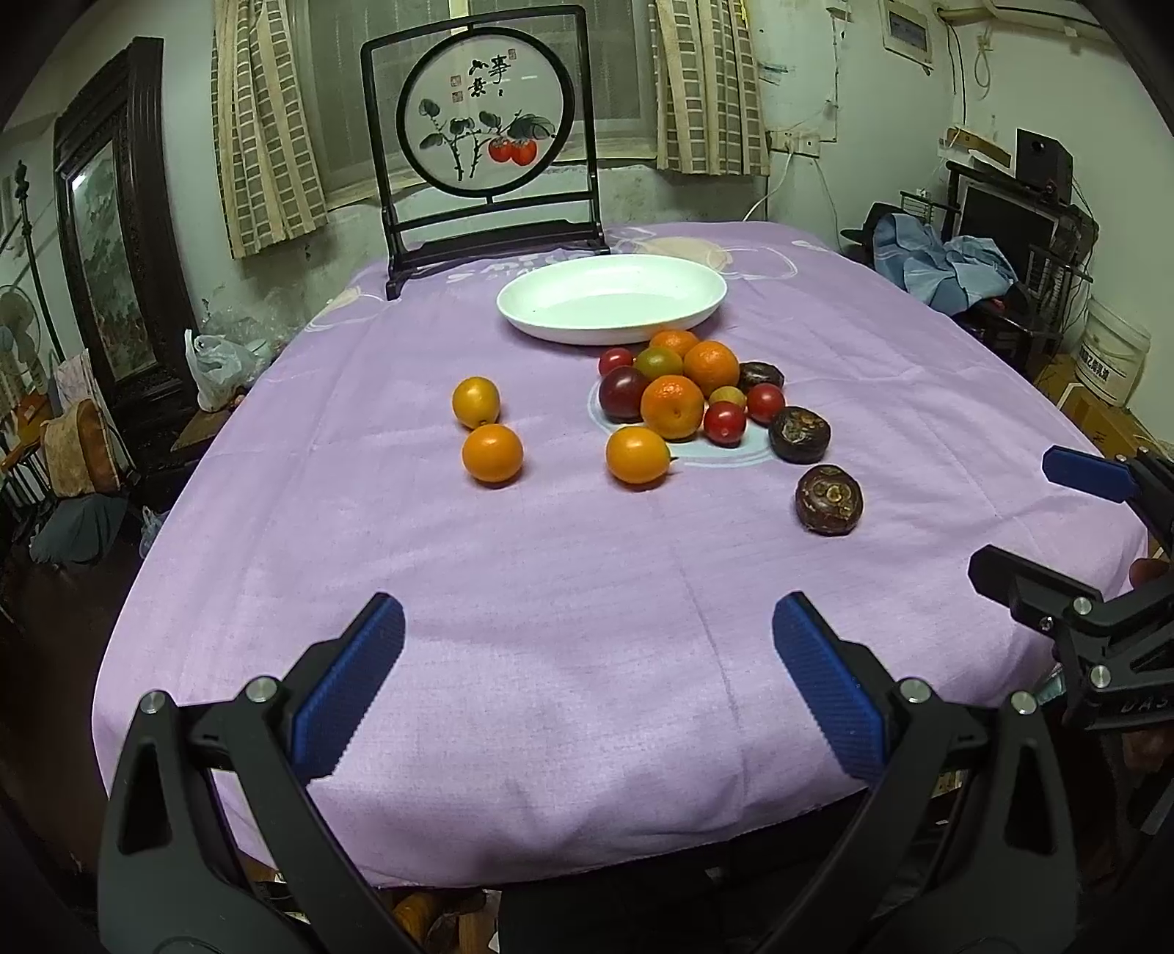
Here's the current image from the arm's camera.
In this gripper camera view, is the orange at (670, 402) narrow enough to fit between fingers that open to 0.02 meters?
no
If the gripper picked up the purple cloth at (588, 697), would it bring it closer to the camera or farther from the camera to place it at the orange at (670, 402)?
farther
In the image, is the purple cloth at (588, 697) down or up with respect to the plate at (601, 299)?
down
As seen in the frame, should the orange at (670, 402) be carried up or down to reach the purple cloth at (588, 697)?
down
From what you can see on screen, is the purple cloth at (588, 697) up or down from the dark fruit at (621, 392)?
down
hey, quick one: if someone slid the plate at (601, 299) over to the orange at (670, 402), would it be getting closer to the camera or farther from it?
closer
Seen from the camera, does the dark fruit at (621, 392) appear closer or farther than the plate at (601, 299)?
closer
